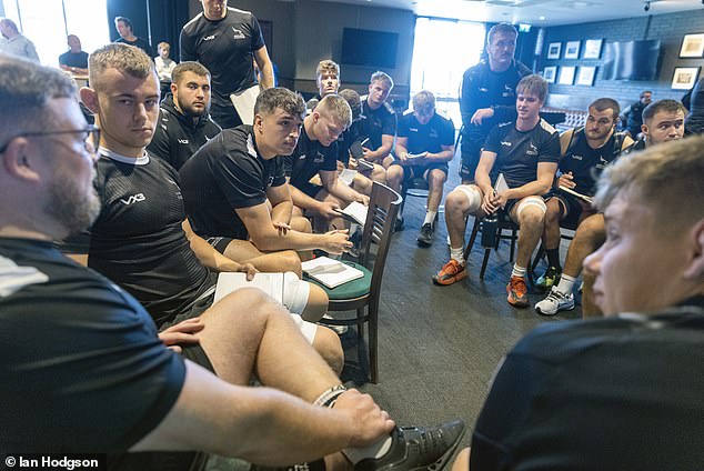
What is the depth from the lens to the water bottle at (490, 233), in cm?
294.5
